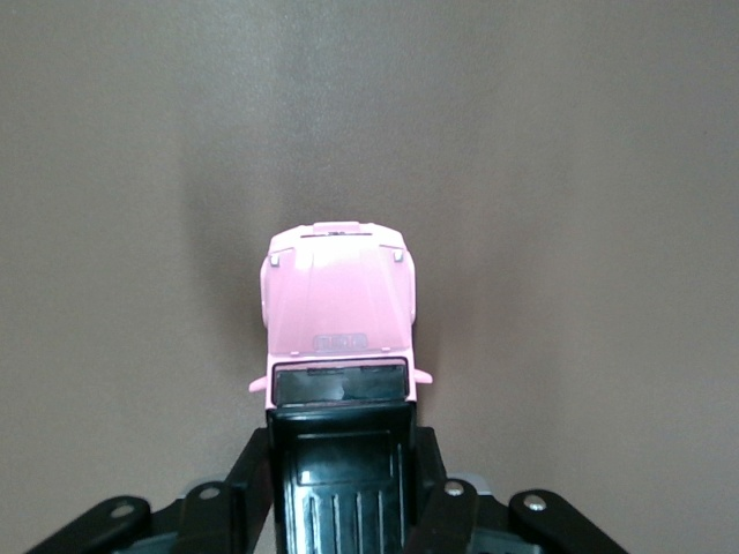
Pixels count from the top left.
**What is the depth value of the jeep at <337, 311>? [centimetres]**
14.3 centimetres

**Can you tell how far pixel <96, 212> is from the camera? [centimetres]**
16.1 centimetres

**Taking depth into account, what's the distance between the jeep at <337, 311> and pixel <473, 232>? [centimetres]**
6.3 centimetres

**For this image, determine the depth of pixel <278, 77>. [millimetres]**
159 millimetres

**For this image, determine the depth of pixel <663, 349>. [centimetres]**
18.1 centimetres

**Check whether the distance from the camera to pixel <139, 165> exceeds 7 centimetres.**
Yes

